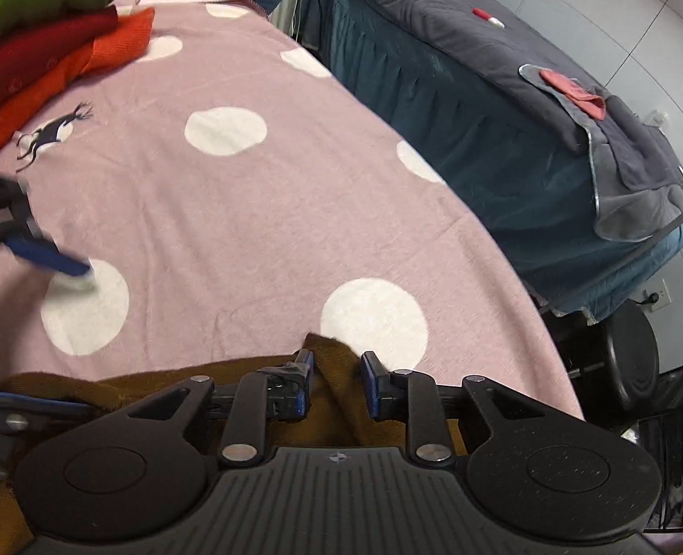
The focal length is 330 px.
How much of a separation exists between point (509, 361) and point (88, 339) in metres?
0.31

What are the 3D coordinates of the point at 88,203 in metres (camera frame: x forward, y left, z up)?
(0.217, 0.217, 0.064)

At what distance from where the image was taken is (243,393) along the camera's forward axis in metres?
0.08

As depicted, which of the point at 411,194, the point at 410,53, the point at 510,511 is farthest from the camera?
the point at 410,53

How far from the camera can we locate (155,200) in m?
0.23

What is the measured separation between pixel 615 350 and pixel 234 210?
82.0 cm

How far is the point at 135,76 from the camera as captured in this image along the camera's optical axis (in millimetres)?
296

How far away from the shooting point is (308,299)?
0.22 m

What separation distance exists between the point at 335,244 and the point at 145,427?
20.0cm

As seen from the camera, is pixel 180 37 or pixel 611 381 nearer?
pixel 180 37

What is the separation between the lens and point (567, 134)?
0.40m

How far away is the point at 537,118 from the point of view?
44.2 cm

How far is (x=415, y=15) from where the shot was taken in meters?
0.66

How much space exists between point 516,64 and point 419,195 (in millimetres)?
447

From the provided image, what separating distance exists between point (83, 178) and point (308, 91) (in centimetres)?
25.6

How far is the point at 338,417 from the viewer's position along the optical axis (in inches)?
6.56

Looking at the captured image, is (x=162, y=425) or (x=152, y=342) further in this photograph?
(x=152, y=342)

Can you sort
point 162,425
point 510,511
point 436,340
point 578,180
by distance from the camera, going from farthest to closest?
point 578,180, point 436,340, point 162,425, point 510,511

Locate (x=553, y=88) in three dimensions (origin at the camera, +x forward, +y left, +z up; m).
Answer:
(0.414, -0.366, 0.330)

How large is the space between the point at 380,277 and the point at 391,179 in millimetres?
104

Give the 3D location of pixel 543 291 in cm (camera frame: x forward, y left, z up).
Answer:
(63.0, -44.5, -2.9)

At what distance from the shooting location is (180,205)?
0.23m

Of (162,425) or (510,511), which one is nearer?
(510,511)
